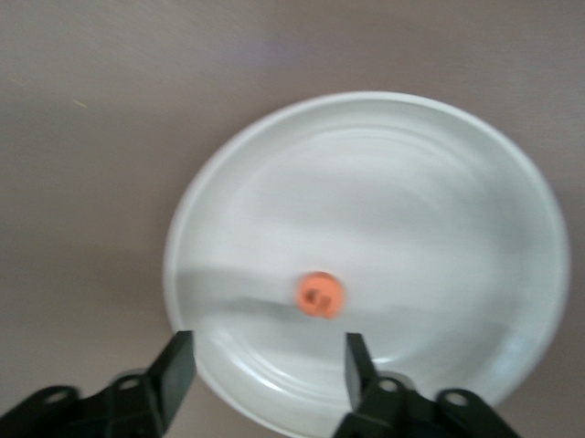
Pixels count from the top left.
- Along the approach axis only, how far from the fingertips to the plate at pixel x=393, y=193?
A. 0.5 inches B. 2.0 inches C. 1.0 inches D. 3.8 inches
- C
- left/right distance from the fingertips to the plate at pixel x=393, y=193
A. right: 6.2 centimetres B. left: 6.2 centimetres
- A
